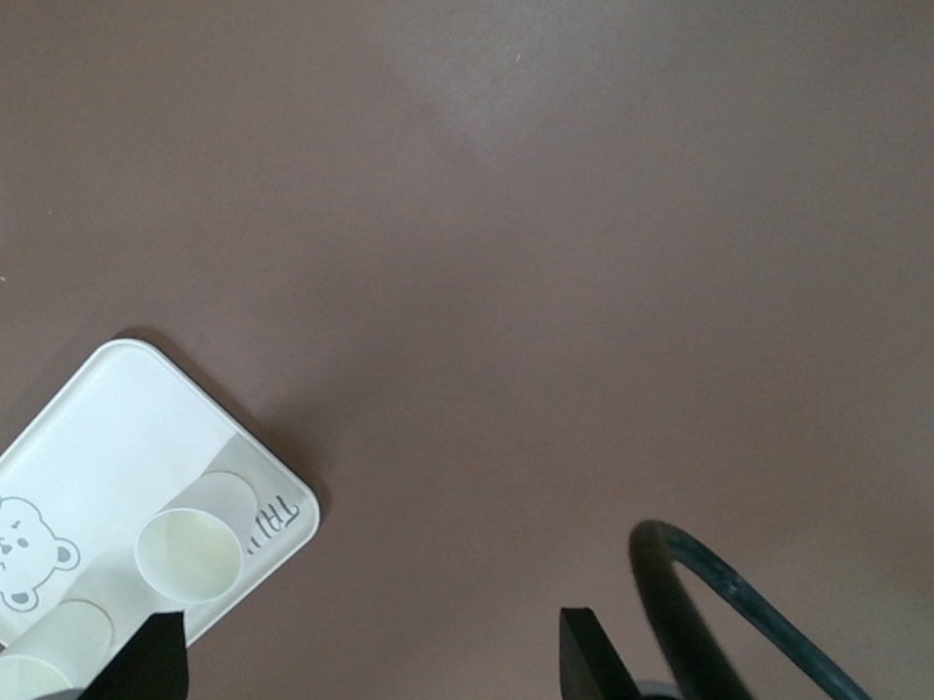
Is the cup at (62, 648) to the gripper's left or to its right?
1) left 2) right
1

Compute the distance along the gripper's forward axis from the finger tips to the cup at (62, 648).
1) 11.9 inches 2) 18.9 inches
1

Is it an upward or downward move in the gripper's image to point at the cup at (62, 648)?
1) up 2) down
2

